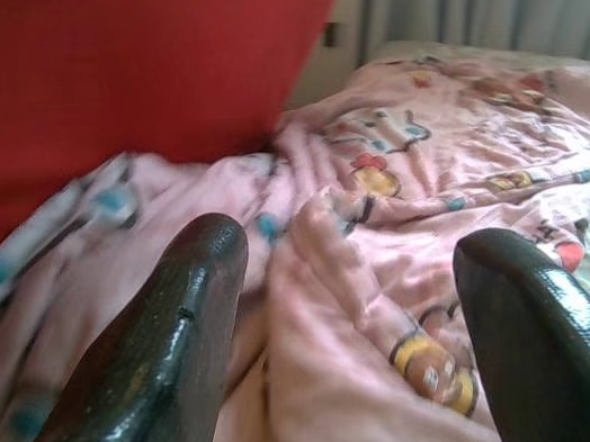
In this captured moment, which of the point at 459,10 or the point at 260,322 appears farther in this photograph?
the point at 459,10

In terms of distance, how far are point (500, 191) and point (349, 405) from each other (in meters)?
0.418

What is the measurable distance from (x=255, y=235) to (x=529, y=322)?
1.251ft

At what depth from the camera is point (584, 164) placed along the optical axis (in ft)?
2.310

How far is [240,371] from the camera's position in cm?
37.2

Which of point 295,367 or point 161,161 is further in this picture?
point 161,161

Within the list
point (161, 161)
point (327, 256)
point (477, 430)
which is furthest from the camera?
point (161, 161)

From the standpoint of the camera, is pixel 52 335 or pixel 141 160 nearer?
pixel 52 335

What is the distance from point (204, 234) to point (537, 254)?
0.064 m

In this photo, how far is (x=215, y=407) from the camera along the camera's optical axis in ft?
0.270

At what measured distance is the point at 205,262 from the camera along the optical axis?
0.261ft

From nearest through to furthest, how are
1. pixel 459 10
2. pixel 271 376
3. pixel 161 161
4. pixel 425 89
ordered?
pixel 271 376 → pixel 161 161 → pixel 425 89 → pixel 459 10

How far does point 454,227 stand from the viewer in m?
0.541

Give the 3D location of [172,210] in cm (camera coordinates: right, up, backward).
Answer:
(-11.8, 1.0, -44.3)

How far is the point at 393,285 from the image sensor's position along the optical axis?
0.401 meters

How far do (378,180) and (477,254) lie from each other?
583 mm

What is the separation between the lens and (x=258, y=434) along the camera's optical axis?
1.087ft

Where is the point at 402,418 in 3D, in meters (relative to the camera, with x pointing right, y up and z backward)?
(0.072, -0.133, -0.300)

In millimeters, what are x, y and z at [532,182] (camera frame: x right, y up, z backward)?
(337, 54, -630)

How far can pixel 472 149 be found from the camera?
2.546 feet

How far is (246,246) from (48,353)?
0.307 m

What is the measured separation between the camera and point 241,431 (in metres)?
0.338

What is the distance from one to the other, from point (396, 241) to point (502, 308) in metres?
0.433
